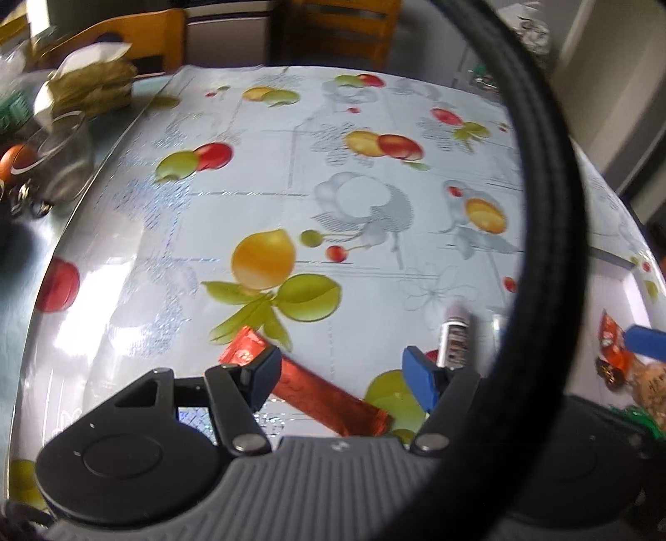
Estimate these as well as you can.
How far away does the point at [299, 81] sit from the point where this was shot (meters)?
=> From where the picture was taken, the point at [299, 81] is about 0.443 m away.
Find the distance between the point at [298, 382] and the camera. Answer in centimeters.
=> The distance between the lens and the point at [298, 382] is 19.1 cm.
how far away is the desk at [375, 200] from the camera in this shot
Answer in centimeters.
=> From the lens, the desk at [375, 200] is about 30.7 cm away.
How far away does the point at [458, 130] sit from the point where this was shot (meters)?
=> The depth of the point at [458, 130] is 0.427 m.
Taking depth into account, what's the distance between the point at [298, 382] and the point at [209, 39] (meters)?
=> From the point at [298, 382] to the point at [209, 39] it is 1.114 m.
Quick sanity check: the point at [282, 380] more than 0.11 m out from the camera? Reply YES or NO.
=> YES
